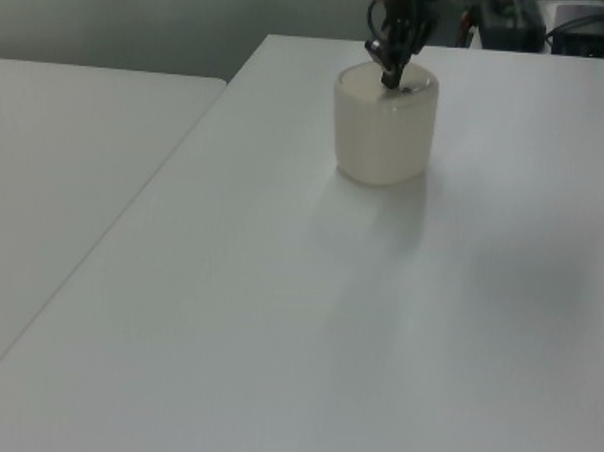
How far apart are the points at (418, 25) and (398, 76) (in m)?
0.082
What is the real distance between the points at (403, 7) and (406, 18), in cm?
1.6
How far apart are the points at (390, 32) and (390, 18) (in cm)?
1.7
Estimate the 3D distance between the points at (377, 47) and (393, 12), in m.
0.047
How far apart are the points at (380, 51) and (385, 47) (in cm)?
1.8
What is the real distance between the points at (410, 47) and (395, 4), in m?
0.089
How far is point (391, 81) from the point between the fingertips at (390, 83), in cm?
1.6
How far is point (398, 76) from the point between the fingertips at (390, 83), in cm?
2.2
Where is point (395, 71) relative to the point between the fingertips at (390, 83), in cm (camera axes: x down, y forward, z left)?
-0.9, -2.8, -0.2
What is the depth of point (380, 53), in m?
1.286
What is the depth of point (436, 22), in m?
1.335
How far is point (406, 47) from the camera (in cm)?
131.1
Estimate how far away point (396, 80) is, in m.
1.368
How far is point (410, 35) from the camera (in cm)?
129.1
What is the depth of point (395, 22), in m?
1.270
